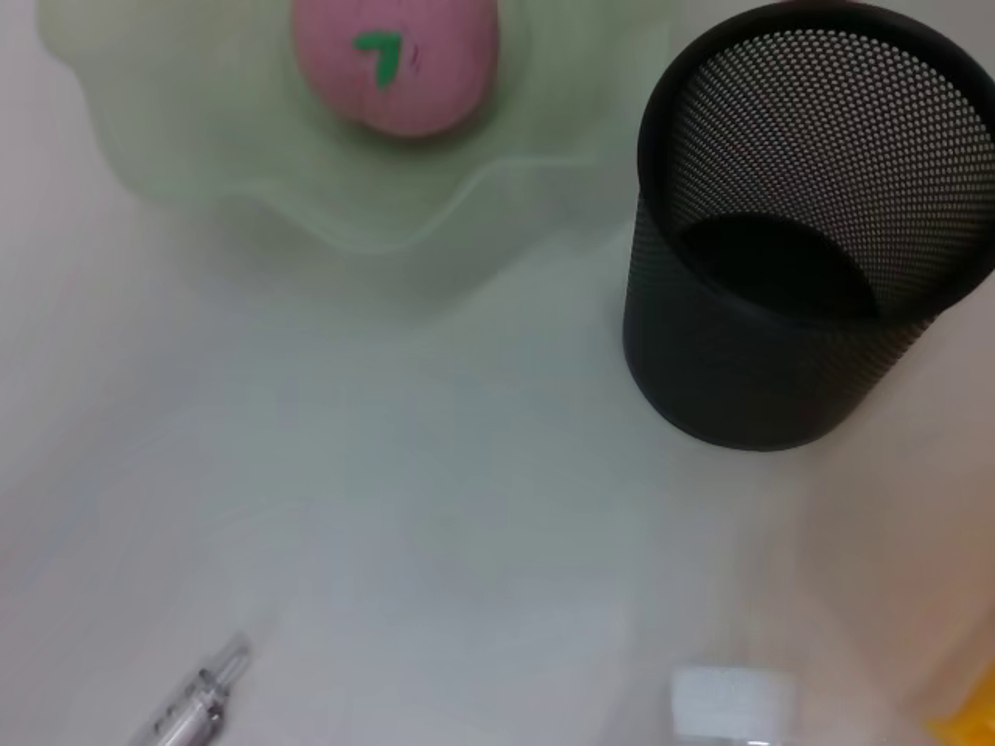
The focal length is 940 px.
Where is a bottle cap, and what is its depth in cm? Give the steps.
Position in the image: (728, 703)
Edge pixels: (671, 701), (795, 709)
Size in the image = sqrt((795 - 671)^2 + (709 - 701)^2) = 124 px
True size ≈ 3.4 cm
Depth = focal length * true size / size in the image = 940 * 3.4 / 124 = 25.8 cm
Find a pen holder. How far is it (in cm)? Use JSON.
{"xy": [810, 232], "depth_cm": 29.8}
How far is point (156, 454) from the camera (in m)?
0.301
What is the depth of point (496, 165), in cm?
26.0
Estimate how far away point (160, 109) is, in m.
0.301
